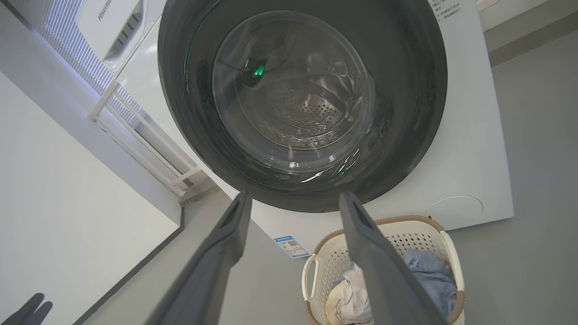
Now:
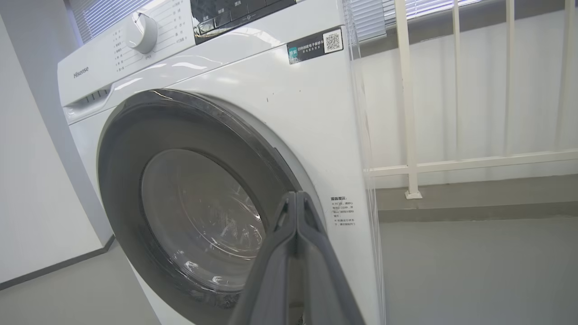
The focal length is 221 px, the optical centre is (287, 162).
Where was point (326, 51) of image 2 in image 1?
out of view
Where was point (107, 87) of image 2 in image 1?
[137, 10]
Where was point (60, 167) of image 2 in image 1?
[109, 173]
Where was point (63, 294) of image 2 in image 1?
[169, 270]
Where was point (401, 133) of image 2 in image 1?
out of view
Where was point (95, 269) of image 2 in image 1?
[183, 243]
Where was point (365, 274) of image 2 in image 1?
[479, 66]
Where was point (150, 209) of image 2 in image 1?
[229, 124]
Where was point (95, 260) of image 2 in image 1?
[178, 239]
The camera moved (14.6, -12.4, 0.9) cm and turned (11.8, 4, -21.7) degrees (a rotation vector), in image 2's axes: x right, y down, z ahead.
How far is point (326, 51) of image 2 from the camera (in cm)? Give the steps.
In image 1: out of view, so can't triangulate
Estimated depth ≈ 24.0 cm
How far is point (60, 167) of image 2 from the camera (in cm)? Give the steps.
In image 1: (109, 173)
Lens distortion: too large to triangulate
Estimated depth ≈ 118.7 cm
